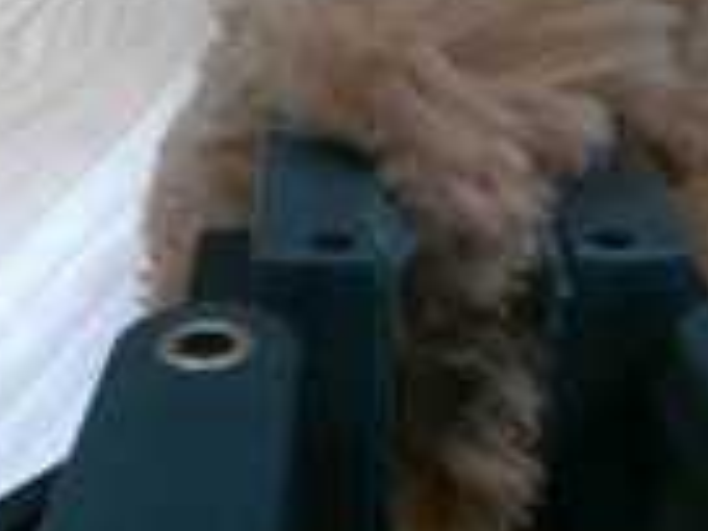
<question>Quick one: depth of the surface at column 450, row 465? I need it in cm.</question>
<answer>9.5 centimeters</answer>
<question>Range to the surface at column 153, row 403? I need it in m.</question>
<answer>0.072 meters</answer>
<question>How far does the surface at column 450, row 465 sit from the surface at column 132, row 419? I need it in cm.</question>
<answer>3.3 centimeters</answer>
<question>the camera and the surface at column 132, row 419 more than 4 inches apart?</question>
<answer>Nope</answer>
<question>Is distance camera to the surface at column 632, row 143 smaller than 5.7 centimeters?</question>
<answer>Nope</answer>
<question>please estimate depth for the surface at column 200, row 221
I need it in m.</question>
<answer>0.113 meters</answer>
